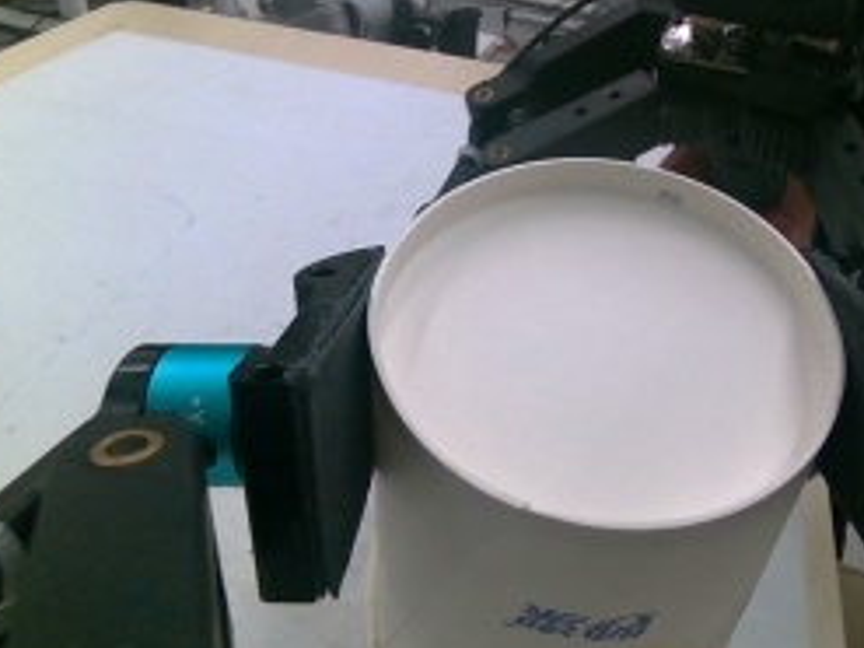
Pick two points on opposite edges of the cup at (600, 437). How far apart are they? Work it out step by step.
Physical size: about 4.9 cm
Edges: (379, 437), (823, 437)
Size in the image = 823 - 379 = 444 px
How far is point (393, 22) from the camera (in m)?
1.887
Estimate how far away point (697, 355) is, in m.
0.092
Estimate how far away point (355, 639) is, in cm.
22.8
